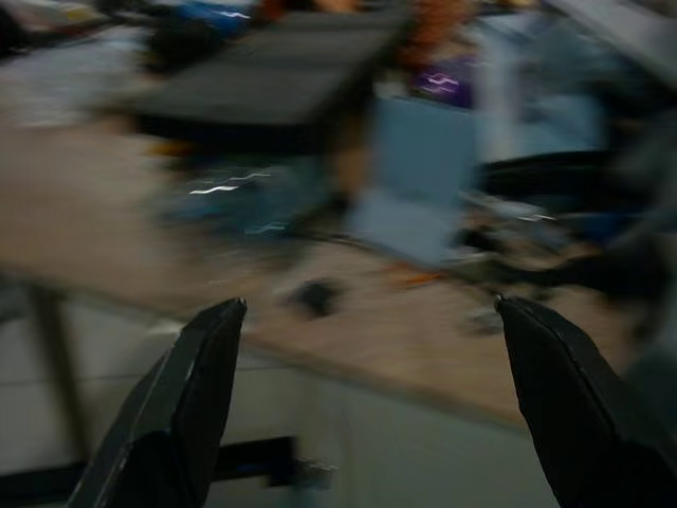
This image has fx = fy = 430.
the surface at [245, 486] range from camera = 83.1 centimetres
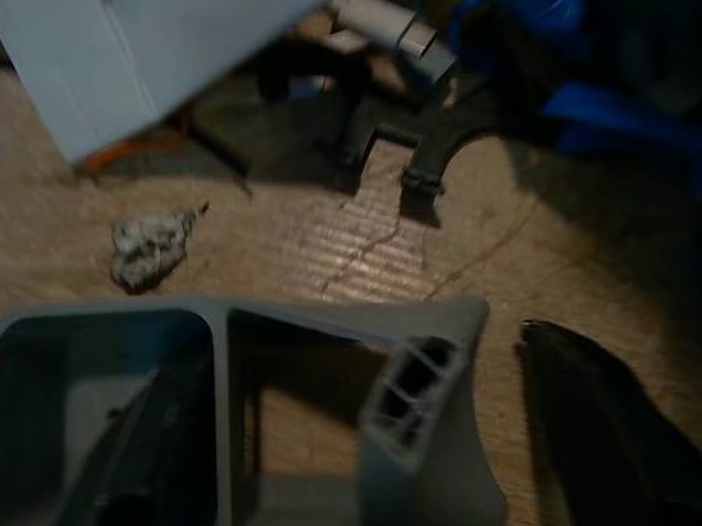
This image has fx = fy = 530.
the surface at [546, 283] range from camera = 12.4 centimetres
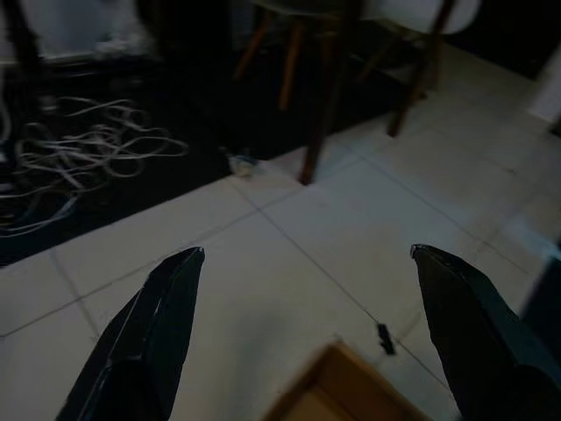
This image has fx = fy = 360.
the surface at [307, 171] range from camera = 116.0 centimetres
